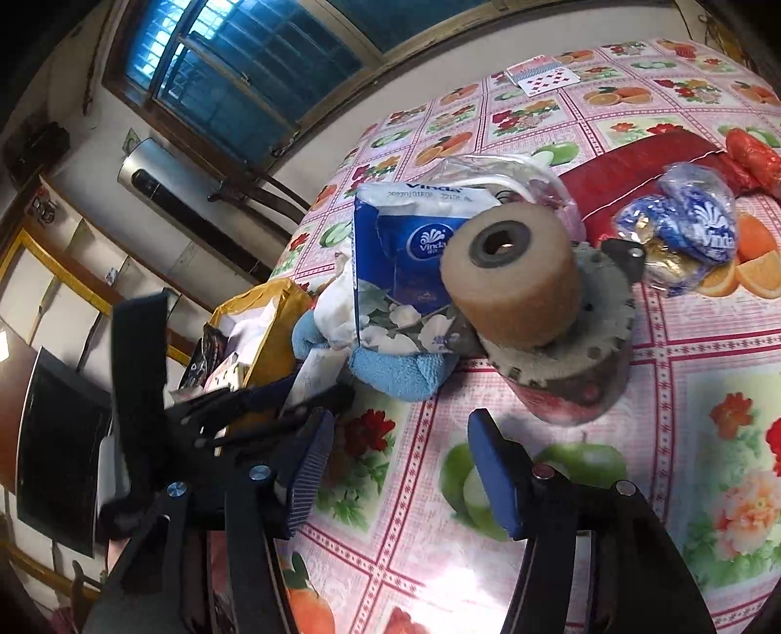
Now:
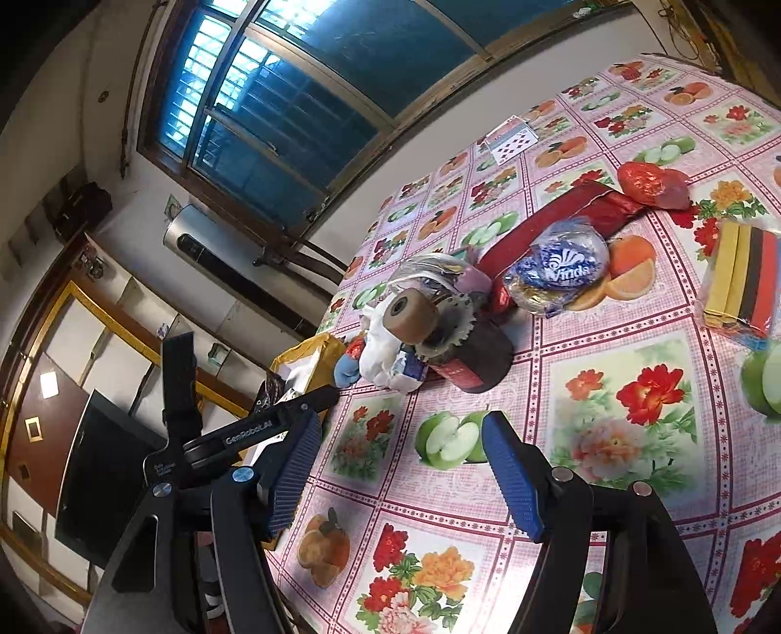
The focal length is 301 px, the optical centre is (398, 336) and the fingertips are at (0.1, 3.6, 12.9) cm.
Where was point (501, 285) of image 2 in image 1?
[604, 230]
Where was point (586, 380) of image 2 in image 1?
[734, 408]
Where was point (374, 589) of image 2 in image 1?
out of view
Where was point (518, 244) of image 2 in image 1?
[608, 180]
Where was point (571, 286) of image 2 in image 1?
[715, 259]
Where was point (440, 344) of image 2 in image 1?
[563, 346]
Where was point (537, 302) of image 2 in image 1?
[671, 270]
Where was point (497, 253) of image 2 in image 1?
[574, 183]
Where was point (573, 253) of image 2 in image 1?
[718, 213]
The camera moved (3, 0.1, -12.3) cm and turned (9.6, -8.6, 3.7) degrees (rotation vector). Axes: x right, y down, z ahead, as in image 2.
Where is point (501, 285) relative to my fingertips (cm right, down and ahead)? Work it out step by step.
Match in image 1: (604, 230)
Lens distortion: too large to triangulate
Estimated depth ≈ 23.4 cm
Right of the camera ≈ 8.5 cm
Down from the camera ≈ -4.2 cm
Offset = (right, down, depth) - fingertips = (8.5, -4.2, 23.4) - (0.1, 3.6, 12.9) = (8.4, -7.8, 10.5) cm
Between the fingers? no
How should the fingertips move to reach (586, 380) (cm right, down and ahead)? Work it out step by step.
Match in image 1: (734, 408)
Lens distortion: too large to triangulate
Estimated depth ≈ 15.4 cm
Right of the camera ≈ 11.4 cm
Down from the camera ≈ 2.6 cm
Offset = (right, down, depth) - fingertips = (11.4, 2.6, 15.4) - (0.1, 3.6, 12.9) = (11.3, -1.0, 2.5) cm
Between the fingers? no
